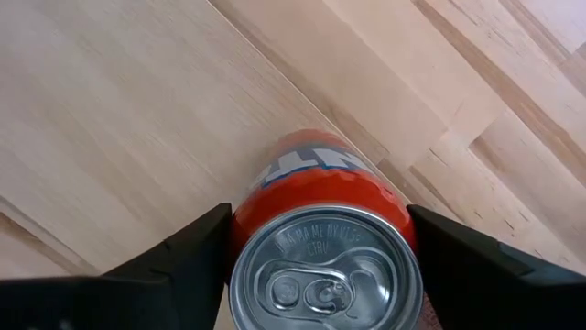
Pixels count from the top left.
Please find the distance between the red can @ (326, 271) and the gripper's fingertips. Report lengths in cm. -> 3
